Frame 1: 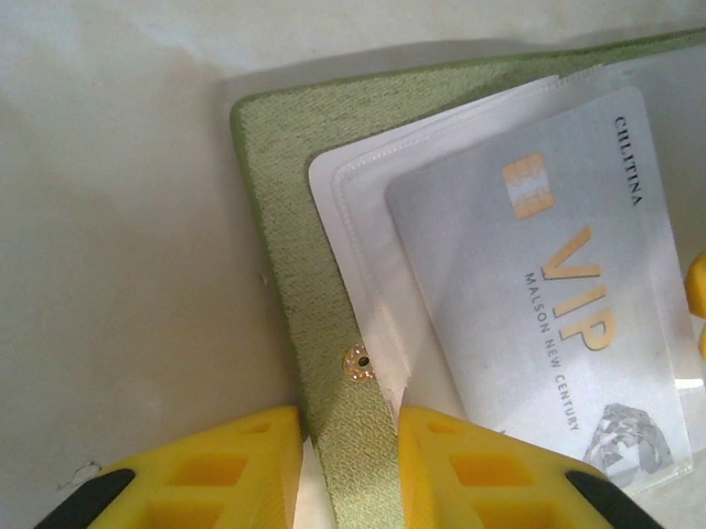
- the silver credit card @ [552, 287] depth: 9cm.
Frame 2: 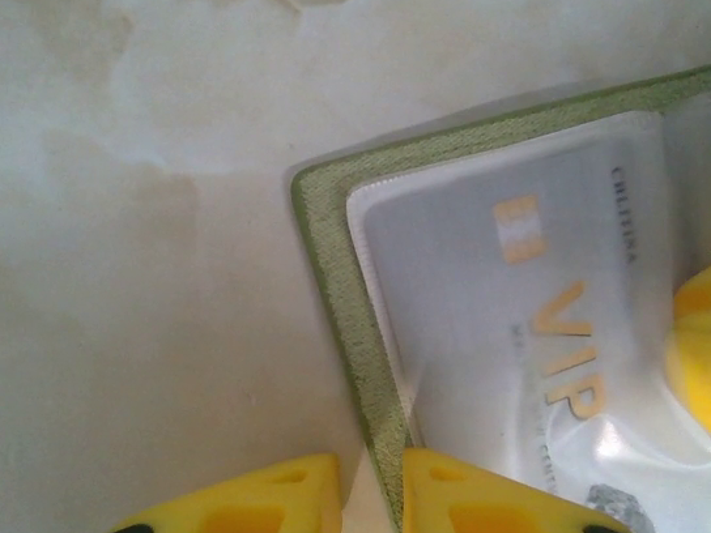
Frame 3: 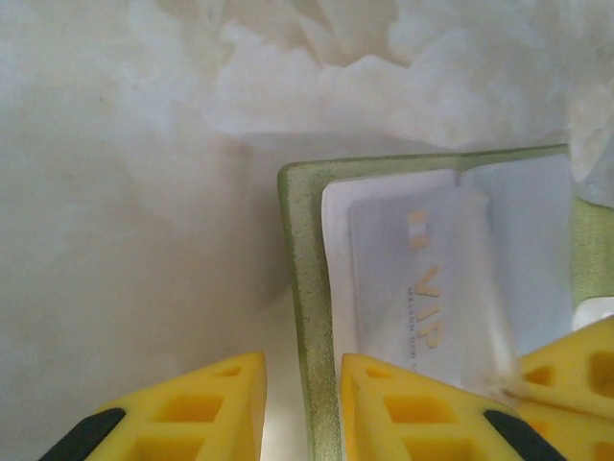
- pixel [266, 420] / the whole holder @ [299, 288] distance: 4cm.
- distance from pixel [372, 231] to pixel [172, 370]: 7cm.
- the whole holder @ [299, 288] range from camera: 11cm.
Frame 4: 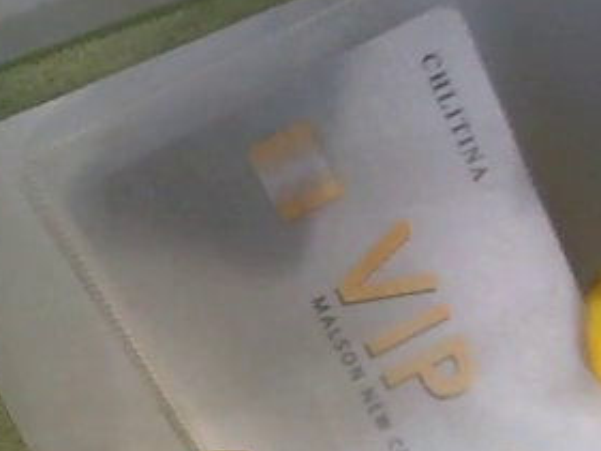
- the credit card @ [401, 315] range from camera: 11cm.
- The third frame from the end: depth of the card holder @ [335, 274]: 9cm.
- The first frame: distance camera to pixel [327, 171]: 8cm.
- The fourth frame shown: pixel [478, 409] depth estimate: 12cm.
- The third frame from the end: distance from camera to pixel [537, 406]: 10cm.
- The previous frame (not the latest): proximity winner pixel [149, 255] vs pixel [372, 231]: Pixel [149, 255].
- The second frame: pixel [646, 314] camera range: 10cm.
